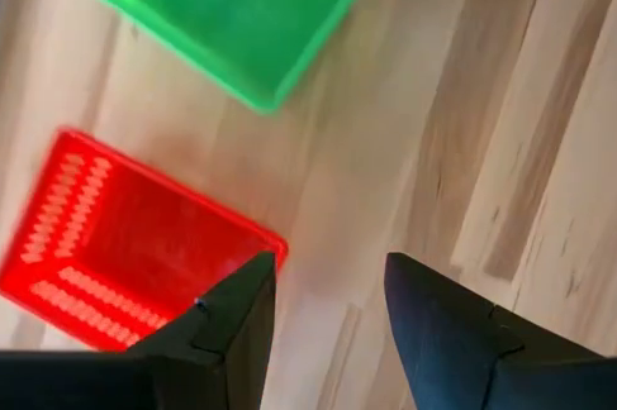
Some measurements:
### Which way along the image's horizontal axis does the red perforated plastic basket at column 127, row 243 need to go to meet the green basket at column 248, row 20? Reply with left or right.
Right

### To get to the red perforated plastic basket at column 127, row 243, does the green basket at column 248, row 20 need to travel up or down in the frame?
Down

